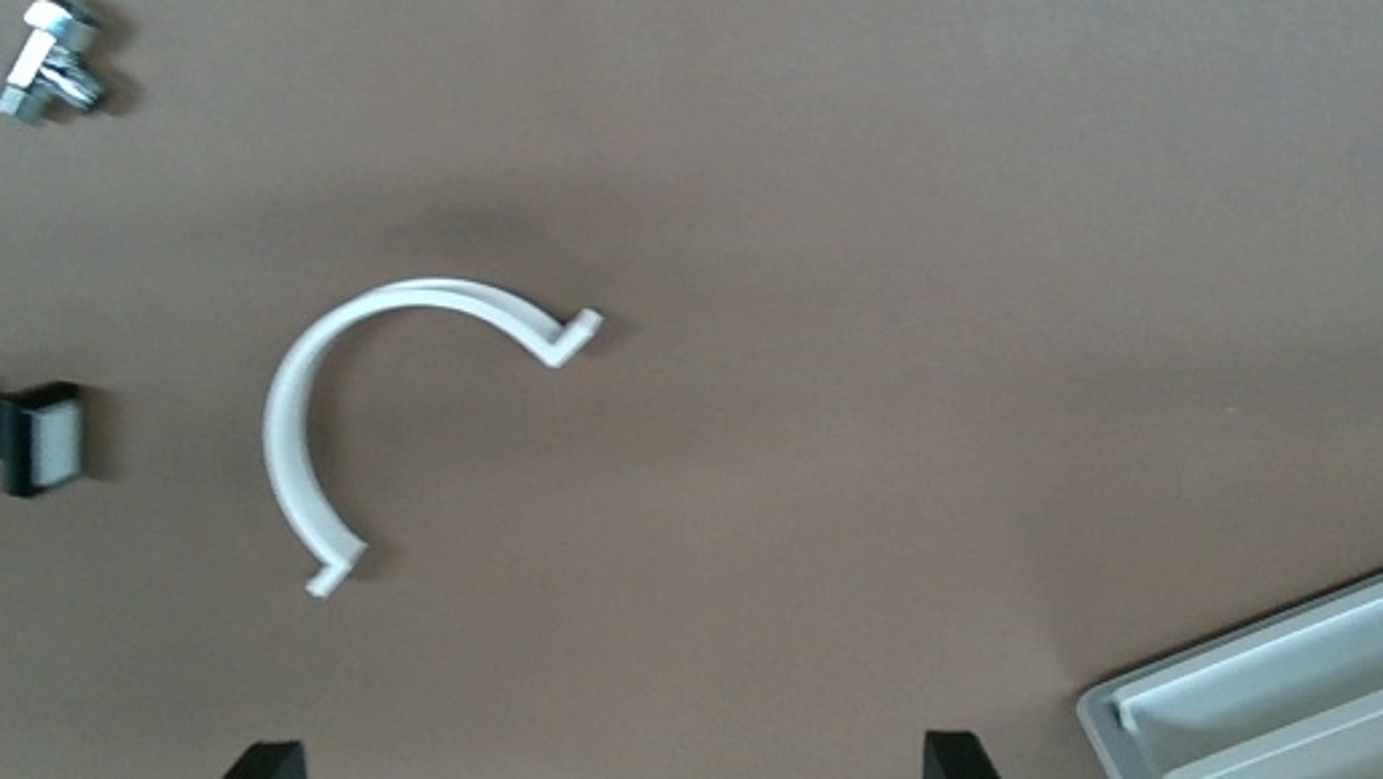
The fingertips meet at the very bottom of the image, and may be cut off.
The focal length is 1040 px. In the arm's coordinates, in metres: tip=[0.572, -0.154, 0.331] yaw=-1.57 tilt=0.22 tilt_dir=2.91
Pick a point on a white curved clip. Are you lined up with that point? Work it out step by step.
White curved clip: pixel (551, 339)
Going straight down, the gripper lands at: (700, 283)
Offset right in the picture ≈ -0.067 m
Offset up in the picture ≈ -0.021 m
Picture right, in the arm's axes = (cos(yaw), sin(yaw)) = (cos(-1.57), sin(-1.57)) = (0.001, -1.000)
Picture up, in the arm's axes = (-sin(yaw), cos(yaw)) = (1.000, 0.001)
Move = offset right × picture right + offset up × picture up = -0.067 × (0.001, -1.000) + (-0.021) × (1.000, 0.001) = (-0.021, 0.067) m
New position = tip + move = (0.572, -0.154) + (-0.021, 0.067) = (0.551, -0.087) m
Distance to move = √((-0.021)² + 0.067²) = 0.070 m
Lined up (within 0.02 m)? 0.070 ≥ 0.02, so no
